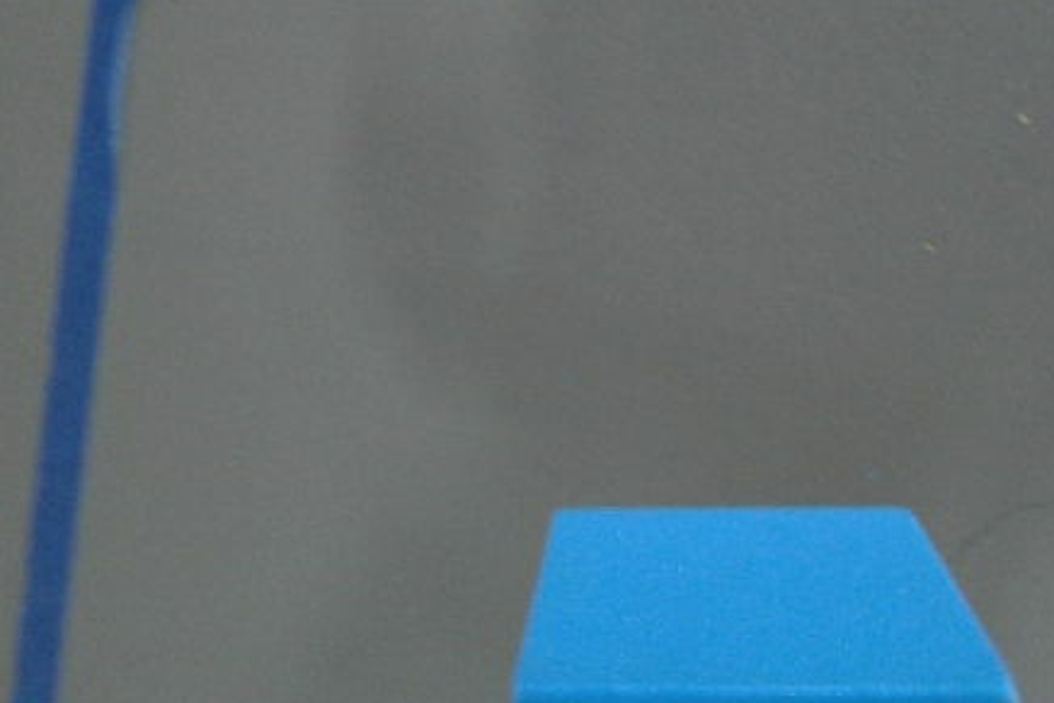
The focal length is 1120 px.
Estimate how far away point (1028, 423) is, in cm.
22.0
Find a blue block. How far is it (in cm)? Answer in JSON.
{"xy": [706, 646], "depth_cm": 11.6}
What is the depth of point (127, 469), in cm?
23.7
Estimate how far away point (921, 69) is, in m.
0.217
